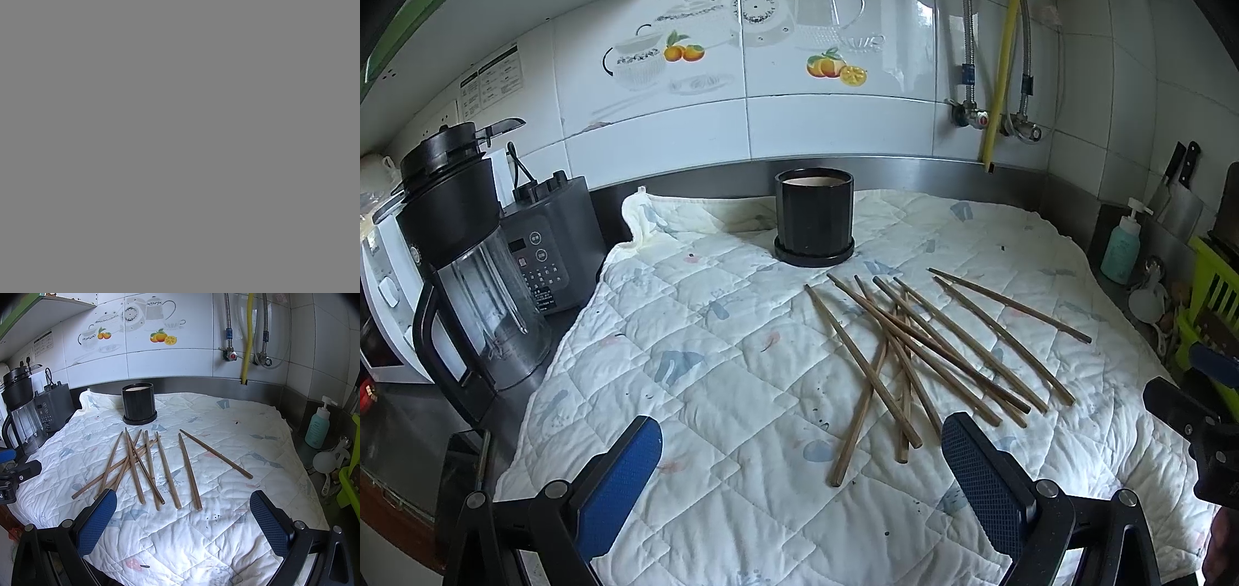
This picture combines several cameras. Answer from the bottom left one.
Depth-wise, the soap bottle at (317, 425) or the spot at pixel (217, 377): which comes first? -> Looks like the soap bottle at (317, 425).
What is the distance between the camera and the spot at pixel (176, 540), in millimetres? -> Roughly 186 millimetres.
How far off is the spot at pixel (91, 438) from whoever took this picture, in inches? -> The spot at pixel (91, 438) sits about 16.4 inches away.
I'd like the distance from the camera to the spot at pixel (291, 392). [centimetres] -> The camera is 48.3 centimetres from the spot at pixel (291, 392).
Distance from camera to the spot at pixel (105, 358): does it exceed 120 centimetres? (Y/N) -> N
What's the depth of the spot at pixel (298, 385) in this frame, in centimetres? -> Its depth is about 45.2 centimetres.
